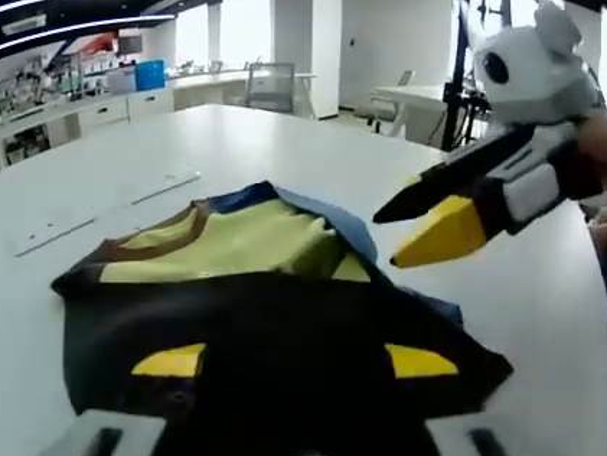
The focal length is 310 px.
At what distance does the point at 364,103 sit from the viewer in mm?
4816

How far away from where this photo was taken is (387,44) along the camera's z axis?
4159 mm

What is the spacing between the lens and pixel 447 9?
3.373 meters

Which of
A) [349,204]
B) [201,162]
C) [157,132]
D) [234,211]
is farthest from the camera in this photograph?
[157,132]

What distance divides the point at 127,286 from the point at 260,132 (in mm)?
545

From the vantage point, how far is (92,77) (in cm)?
407.5

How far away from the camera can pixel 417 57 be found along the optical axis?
3.993 metres

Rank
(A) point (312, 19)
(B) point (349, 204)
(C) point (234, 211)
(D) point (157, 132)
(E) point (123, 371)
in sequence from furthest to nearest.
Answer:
(A) point (312, 19) > (D) point (157, 132) > (B) point (349, 204) > (C) point (234, 211) > (E) point (123, 371)

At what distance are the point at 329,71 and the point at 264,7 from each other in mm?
2071

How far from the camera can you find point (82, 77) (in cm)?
397.8

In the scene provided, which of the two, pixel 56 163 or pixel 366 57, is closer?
pixel 56 163

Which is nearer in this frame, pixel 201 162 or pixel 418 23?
pixel 201 162

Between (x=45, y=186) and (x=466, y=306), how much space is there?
65.7cm

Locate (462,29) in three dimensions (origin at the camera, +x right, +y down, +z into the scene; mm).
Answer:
(431, -523, 603)

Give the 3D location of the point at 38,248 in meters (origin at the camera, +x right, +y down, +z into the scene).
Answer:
(-0.313, 0.027, 0.258)

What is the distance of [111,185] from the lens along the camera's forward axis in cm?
41.1

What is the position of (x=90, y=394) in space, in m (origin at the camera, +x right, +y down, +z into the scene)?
(-0.121, 0.097, 0.123)

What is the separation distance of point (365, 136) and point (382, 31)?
469.5cm

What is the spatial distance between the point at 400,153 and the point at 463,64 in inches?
16.37

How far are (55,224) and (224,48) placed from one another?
20.828 ft

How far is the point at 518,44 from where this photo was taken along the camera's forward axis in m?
0.122

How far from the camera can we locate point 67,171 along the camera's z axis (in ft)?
1.564
